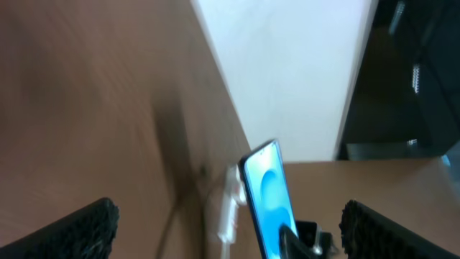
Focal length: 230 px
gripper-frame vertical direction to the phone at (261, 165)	down
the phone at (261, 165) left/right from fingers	1.3 in right
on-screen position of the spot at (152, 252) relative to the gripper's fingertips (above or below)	below
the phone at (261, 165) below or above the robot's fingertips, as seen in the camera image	above
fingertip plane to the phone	5.6 in
